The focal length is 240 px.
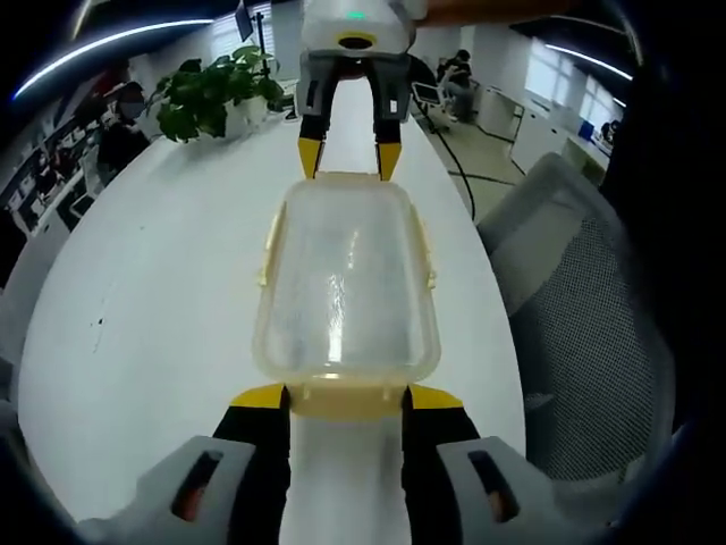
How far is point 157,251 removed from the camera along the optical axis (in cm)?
30.7

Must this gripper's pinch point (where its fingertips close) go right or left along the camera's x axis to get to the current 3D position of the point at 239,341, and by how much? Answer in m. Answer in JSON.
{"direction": "left", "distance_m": 0.122}

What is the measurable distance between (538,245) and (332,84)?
1.002ft

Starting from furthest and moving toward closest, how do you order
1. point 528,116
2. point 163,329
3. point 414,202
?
point 528,116, point 414,202, point 163,329

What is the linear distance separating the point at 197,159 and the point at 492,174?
2416 millimetres

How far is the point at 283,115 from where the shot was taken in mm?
678

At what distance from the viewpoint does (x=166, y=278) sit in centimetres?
27.4

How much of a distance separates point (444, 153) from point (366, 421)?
2.45m

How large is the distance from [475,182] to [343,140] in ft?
5.88

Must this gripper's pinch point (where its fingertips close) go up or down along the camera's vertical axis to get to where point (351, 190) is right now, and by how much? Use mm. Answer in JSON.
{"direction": "up", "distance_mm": 126}

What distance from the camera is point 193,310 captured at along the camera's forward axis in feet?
0.80

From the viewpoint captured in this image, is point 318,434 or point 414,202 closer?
point 318,434

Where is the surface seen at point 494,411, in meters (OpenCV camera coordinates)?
(0.134, 0.135, 0.180)

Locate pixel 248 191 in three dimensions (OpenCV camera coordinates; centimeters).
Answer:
(-19.8, -15.1, 38.8)

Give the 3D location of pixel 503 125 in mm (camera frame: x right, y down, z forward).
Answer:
(2238, -2283, 2656)

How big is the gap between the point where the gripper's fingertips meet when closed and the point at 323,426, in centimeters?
10.4

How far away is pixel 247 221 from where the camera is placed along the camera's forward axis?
13.23 inches

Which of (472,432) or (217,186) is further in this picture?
(217,186)

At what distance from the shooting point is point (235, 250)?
302 mm

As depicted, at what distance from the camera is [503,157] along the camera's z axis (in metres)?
2.28

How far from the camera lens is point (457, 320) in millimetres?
242

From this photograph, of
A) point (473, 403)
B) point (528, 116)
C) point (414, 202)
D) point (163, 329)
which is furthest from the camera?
point (528, 116)

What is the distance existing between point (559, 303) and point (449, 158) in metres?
2.23

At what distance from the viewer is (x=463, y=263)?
28.9 cm

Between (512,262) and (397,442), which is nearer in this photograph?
(397,442)

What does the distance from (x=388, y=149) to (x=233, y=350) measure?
249 millimetres

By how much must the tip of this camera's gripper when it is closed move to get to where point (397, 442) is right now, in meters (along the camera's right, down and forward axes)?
(0.038, 0.097, 0.047)
